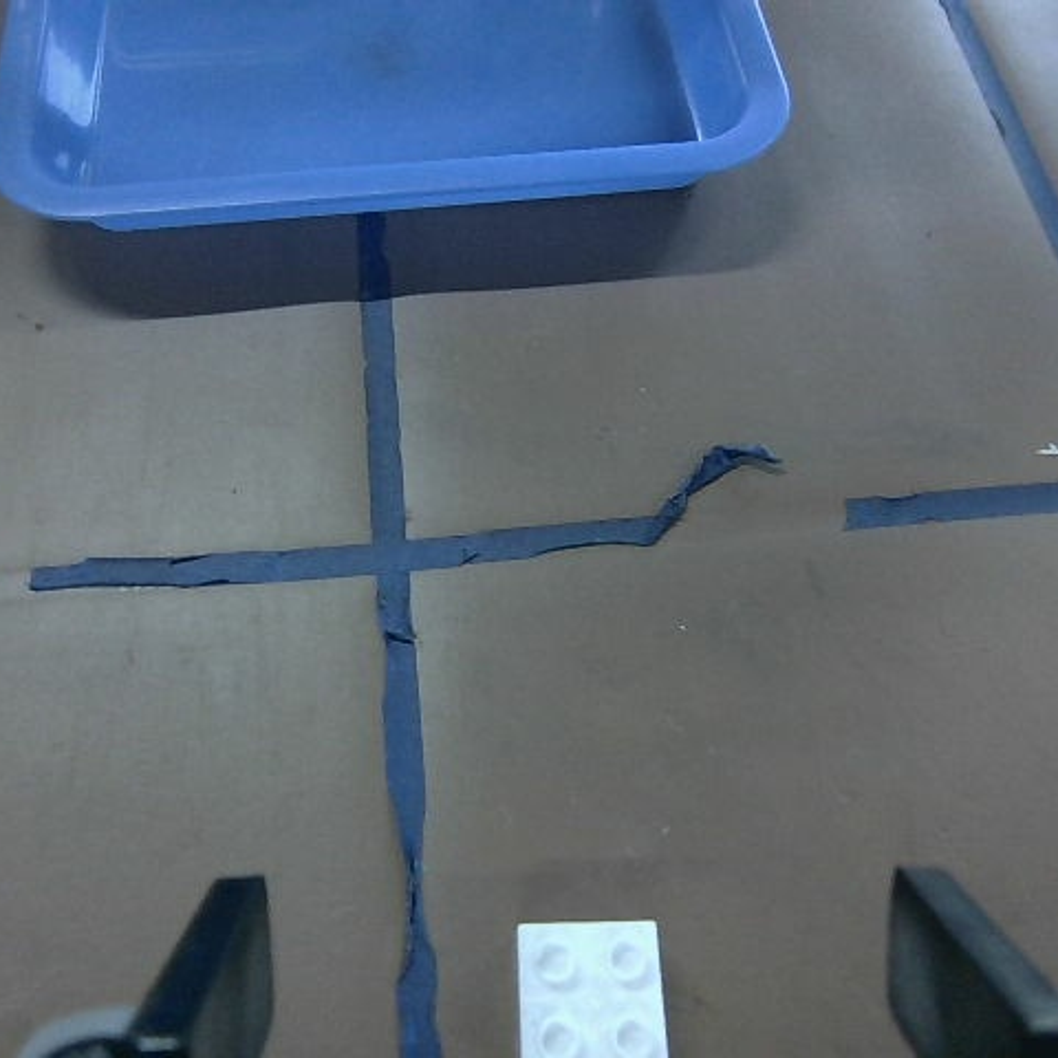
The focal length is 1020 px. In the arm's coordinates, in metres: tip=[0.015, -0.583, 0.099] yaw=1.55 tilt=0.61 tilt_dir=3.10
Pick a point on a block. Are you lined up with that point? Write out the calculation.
Block: pixel (594, 999)
Going straight down, the gripper lands at: (553, 961)
Error right in the picture ≈ 0.009 m
Error up in the picture ≈ -0.008 m
Picture right, in the arm's axes = (cos(yaw), sin(yaw)) = (cos(1.55), sin(1.55)) = (0.021, 1.000)
Picture up, in the arm's axes = (-sin(yaw), cos(yaw)) = (-1.000, 0.021)
Move = error right × picture right + error up × picture up = 0.009 × (0.021, 1.000) + (-0.008) × (-1.000, 0.021) = (0.008, 0.009) m
New position = tip + move = (0.015, -0.583) + (0.008, 0.009) = (0.023, -0.574) m
Length of the move = √(0.008² + 0.009²) = 0.012 m
Lined up (within 0.02 m)? 0.012 < 0.02, so yes
